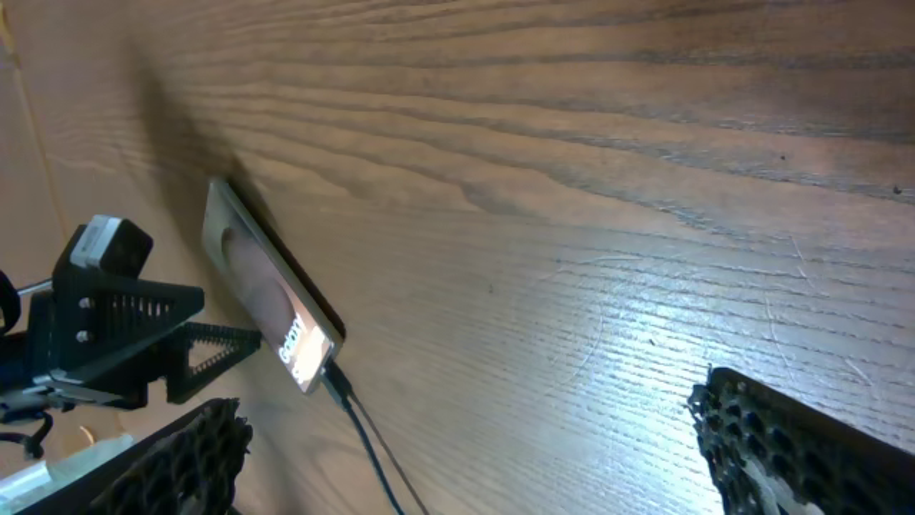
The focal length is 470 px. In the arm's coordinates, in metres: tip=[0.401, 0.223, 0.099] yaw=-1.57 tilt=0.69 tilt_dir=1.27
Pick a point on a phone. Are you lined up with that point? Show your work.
Phone: pixel (303, 336)
Spot straight below the gripper: (626, 295)
Error right in the image: about -0.208 m
Error up in the image: about -0.072 m
Image right, in the arm's axes = (cos(yaw), sin(yaw)) = (cos(-1.57), sin(-1.57)) = (0.001, -1.000)
Image up, in the arm's axes = (-sin(yaw), cos(yaw)) = (1.000, 0.001)
Move = error right * image right + error up * image up = -0.208 * (0.001, -1.000) + (-0.072) * (1.000, 0.001) = (-0.072, 0.208) m
Target = tip + move = (0.401, 0.223) + (-0.072, 0.208) = (0.329, 0.431) m
Length of the move = sqrt((-0.072)^2 + 0.208^2) = 0.220 m
Lined up (within 0.02 m)? 0.220 >= 0.02, so no
